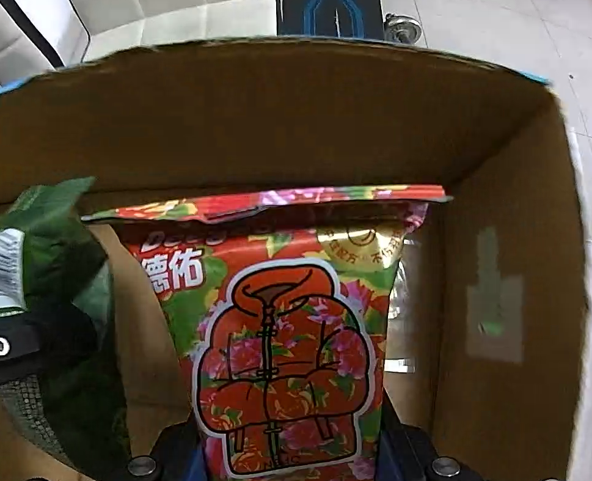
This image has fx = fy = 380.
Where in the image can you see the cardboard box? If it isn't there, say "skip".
(x=509, y=176)
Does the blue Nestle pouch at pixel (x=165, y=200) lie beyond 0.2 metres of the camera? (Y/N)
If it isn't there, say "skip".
skip
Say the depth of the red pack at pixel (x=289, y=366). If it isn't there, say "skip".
roughly 0.083 metres
